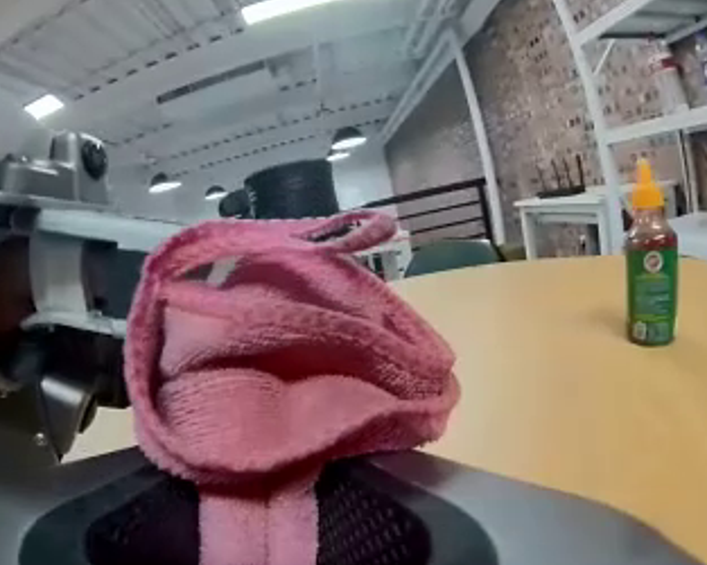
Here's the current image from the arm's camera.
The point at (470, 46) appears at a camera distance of 3.02 meters.
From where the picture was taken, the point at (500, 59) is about 2.68 meters away.
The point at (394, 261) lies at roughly 2.34 meters from the camera.
